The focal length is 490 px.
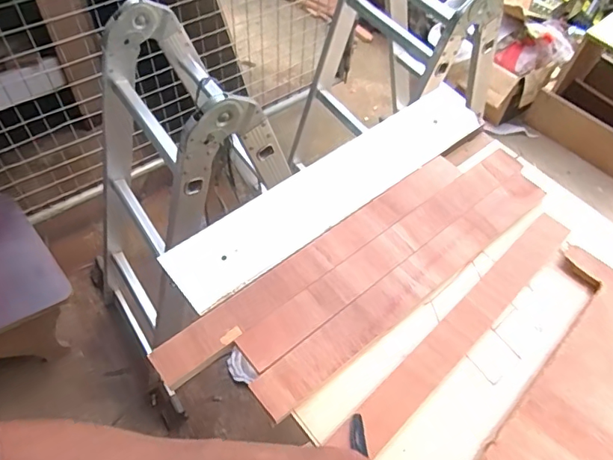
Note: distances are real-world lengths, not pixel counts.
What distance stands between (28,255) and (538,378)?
132.0 centimetres

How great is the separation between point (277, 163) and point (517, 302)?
52.5 cm

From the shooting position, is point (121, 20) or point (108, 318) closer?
point (121, 20)

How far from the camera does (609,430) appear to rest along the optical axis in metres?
0.563

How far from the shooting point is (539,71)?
1.967m

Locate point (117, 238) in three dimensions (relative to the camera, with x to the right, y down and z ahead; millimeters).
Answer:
(-542, 25, 1409)

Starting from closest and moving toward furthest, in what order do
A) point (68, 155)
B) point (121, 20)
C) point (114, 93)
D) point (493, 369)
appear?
point (493, 369) < point (121, 20) < point (114, 93) < point (68, 155)

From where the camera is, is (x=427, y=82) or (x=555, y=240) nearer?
(x=555, y=240)

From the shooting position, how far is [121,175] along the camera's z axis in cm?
122.5

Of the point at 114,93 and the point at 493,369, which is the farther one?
the point at 114,93

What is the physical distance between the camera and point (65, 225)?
5.651 ft

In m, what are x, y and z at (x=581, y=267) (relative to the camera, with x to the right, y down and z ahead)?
(0.390, 0.054, 0.697)

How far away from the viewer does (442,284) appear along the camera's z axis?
67.9cm

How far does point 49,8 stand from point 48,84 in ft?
0.788

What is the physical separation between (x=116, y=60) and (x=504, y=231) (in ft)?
2.704

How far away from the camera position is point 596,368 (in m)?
0.604

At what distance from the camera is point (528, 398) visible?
58.9 centimetres

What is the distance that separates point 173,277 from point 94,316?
1056 millimetres

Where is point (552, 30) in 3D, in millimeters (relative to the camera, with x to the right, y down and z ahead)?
(956, -779, 1912)

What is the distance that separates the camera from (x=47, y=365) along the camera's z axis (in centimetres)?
146.4

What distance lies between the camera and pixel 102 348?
150.6 cm

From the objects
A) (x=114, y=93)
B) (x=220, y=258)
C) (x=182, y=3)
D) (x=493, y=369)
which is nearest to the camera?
(x=493, y=369)

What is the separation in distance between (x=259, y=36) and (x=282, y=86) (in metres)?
0.235
